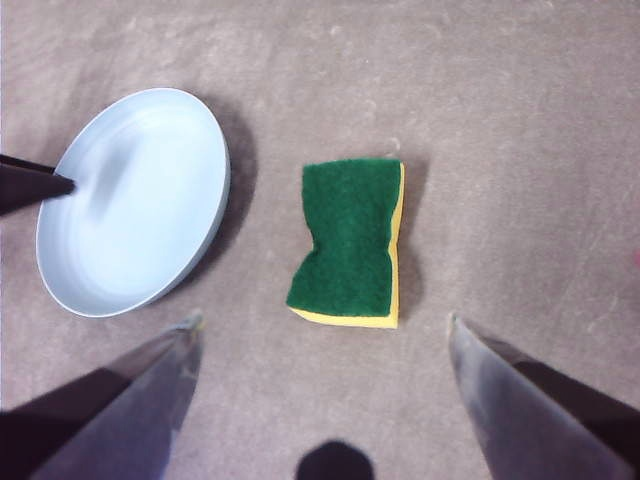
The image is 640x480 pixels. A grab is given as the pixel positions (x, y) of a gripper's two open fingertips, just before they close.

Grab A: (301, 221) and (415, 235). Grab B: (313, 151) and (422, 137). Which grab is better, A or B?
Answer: A

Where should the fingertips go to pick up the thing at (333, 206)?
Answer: [[302, 246], [417, 245]]

